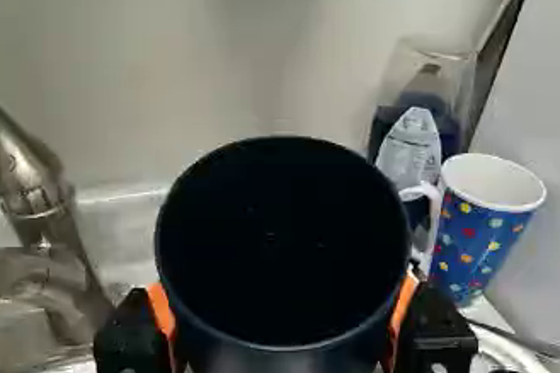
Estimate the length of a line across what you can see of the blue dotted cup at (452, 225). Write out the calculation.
Actual span ≈ 13.0 cm
Edge pixels: (423, 267), (501, 158)
Span in pixels = sqrt((501 - 423)^2 + (267 - 158)^2) = 134 px
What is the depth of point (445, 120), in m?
0.385
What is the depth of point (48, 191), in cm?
28.1
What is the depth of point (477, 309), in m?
0.425
